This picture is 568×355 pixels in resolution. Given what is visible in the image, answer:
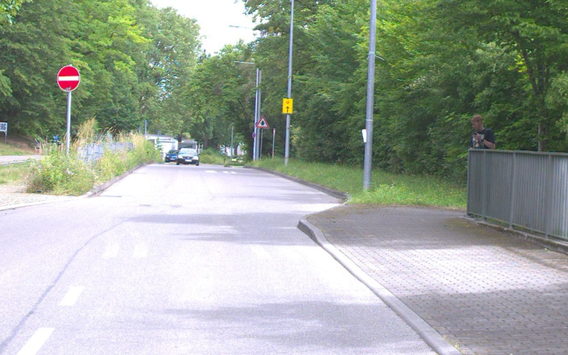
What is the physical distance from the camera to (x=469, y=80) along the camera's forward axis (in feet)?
109

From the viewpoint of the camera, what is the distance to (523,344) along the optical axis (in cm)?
1069

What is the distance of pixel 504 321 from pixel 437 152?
92.7 ft

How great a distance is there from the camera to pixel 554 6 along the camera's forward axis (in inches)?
842

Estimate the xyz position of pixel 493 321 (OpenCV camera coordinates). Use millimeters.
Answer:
(1660, 1129, 11768)

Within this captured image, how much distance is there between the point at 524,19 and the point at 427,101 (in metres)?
20.9

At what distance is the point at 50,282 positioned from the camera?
14.7 m

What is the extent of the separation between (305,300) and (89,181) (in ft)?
63.0

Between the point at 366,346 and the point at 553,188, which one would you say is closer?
the point at 366,346

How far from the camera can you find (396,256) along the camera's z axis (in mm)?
17787

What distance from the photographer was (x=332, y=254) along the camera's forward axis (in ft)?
60.2

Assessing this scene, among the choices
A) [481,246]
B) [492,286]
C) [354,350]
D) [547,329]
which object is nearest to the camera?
[354,350]

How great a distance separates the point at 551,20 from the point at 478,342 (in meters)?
10.3

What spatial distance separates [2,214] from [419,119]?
1769cm

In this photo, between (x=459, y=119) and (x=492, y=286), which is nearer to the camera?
(x=492, y=286)

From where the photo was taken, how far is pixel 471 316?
39.8 feet

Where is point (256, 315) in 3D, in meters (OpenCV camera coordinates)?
(-0.22, 1.13, 12.23)

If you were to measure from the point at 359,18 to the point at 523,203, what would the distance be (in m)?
34.3

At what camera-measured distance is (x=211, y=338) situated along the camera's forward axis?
10855 mm

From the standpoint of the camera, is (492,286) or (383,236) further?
(383,236)

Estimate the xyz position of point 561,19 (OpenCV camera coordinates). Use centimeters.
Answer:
(377, -213, 2015)

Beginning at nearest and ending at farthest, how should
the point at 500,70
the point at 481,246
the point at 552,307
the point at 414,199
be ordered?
the point at 552,307, the point at 481,246, the point at 414,199, the point at 500,70

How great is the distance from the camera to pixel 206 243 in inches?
778
